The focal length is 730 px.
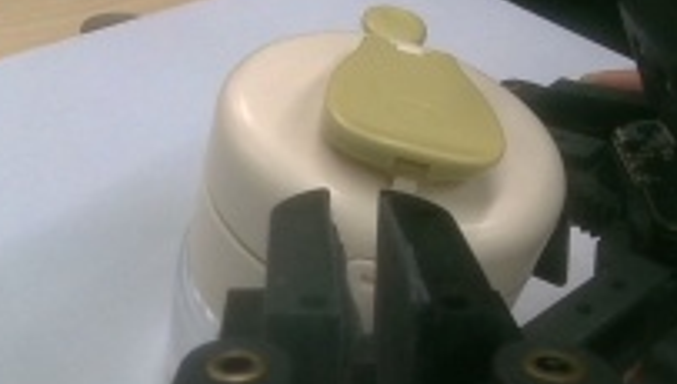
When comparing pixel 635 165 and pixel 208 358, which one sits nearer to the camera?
pixel 208 358

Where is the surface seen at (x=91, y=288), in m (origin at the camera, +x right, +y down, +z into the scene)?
(-0.087, 0.034, 0.248)

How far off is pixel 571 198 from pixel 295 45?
8.0 cm

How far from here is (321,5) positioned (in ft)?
1.545

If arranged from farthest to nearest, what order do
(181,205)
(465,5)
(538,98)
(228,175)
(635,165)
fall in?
(465,5) → (181,205) → (538,98) → (635,165) → (228,175)

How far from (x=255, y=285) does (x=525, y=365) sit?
0.073 metres

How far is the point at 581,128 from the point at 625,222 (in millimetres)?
43

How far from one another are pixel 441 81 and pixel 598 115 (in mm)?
73

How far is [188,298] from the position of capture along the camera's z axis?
0.171 m

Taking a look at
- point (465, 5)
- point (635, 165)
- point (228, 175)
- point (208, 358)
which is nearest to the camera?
point (208, 358)

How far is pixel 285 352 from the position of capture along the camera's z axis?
0.077 metres

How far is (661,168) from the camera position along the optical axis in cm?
16.4

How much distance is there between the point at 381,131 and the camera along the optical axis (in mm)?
120

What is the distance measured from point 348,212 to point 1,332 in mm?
161

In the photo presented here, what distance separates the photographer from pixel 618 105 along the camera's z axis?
19.9 cm

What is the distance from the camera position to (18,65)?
341 mm

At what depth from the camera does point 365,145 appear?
0.116 m

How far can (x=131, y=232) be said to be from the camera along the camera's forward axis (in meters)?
0.274

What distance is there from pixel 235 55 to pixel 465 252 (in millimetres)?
326

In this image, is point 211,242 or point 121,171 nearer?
point 211,242

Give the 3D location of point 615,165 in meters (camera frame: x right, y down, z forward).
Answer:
(0.065, -0.006, 0.177)

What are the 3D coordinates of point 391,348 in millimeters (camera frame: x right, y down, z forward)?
(6, 19, 89)

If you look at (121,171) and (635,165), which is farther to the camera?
(121,171)
